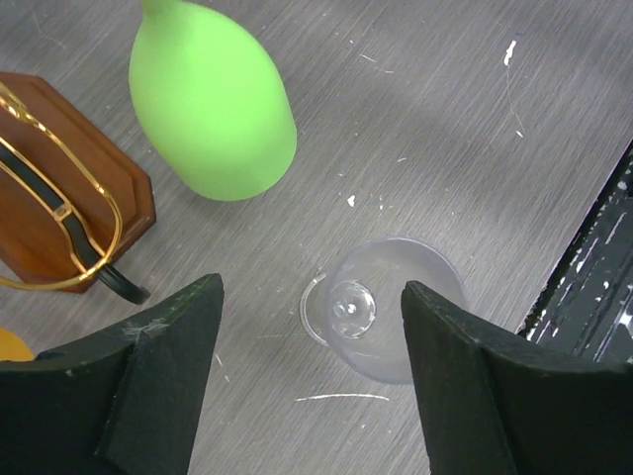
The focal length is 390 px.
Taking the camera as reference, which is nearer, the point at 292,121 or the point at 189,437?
the point at 189,437

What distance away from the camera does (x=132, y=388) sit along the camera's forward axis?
3.00 inches

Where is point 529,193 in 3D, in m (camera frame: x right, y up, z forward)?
(0.206, 0.045, 0.372)

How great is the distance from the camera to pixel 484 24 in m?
0.41

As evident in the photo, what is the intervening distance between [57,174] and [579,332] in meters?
0.49

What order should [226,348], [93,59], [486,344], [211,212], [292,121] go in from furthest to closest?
[93,59] > [211,212] > [226,348] > [292,121] > [486,344]

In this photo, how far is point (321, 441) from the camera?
0.32 m

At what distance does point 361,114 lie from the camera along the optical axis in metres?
0.38

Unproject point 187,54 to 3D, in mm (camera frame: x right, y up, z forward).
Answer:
(-53, 76, 158)

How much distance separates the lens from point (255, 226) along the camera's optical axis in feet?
1.17

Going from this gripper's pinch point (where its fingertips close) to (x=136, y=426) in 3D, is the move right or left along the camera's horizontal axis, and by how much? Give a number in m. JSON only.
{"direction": "left", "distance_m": 0.035}

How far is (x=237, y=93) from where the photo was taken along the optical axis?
17.6cm

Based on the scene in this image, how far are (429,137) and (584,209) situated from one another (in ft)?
0.54

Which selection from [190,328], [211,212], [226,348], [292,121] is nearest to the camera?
[190,328]

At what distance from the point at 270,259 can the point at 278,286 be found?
2.5 centimetres

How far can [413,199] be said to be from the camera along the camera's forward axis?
367 mm

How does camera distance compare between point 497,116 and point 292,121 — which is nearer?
point 292,121

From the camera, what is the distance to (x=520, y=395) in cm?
6.4

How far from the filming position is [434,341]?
0.11 meters

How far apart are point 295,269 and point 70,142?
234 millimetres

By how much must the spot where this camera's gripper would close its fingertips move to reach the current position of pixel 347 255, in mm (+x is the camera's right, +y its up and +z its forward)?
(30, 2, 205)

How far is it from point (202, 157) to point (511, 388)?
0.554ft

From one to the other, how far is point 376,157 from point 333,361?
19.3 cm

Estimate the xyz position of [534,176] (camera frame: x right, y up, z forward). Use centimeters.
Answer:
(21.3, 6.2, 37.6)

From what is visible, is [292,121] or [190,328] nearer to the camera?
[190,328]

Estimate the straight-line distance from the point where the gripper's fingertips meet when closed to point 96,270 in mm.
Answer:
180

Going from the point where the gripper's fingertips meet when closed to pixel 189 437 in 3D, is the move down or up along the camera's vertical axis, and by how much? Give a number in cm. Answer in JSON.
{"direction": "down", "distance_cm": 4.1}
